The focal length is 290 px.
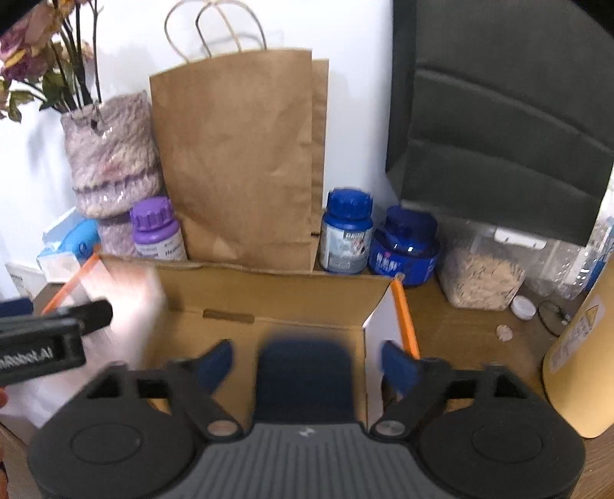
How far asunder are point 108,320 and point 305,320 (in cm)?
19.1

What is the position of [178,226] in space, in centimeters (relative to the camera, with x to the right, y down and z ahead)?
(-15.8, -6.2, 31.9)

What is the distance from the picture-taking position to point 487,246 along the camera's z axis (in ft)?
0.86

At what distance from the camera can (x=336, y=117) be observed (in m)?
0.30

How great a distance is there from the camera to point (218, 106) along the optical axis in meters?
0.25

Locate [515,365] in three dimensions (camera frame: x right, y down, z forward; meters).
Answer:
(0.232, 0.099, 0.246)

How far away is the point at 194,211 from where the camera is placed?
331 mm

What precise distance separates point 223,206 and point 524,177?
12.67 inches

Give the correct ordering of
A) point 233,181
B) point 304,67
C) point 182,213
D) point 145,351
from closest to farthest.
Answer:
point 304,67 → point 145,351 → point 233,181 → point 182,213

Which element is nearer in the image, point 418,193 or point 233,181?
point 418,193

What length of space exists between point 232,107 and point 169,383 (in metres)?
0.27

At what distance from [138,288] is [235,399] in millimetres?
172

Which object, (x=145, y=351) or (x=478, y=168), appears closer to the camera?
(x=478, y=168)

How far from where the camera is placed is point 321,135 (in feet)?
0.94

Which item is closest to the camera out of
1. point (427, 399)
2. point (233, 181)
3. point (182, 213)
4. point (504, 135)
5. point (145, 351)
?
point (427, 399)

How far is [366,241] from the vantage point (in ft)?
1.11

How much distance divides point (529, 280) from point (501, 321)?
146 millimetres

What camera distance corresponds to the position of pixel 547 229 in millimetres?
220

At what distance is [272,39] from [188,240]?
0.922 ft

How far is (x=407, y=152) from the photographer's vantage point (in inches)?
8.52

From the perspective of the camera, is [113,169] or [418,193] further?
[113,169]

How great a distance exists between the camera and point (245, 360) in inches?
10.06

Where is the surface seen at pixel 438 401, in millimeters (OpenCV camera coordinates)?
(36, 34, 67)
